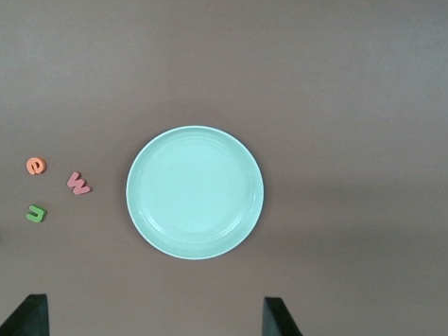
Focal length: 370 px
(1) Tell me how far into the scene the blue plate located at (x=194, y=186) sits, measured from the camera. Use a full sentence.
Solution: The range from the camera to the blue plate located at (x=194, y=186) is 54.7 cm.
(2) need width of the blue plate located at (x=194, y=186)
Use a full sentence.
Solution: The width across the blue plate located at (x=194, y=186) works out to 19.8 cm.
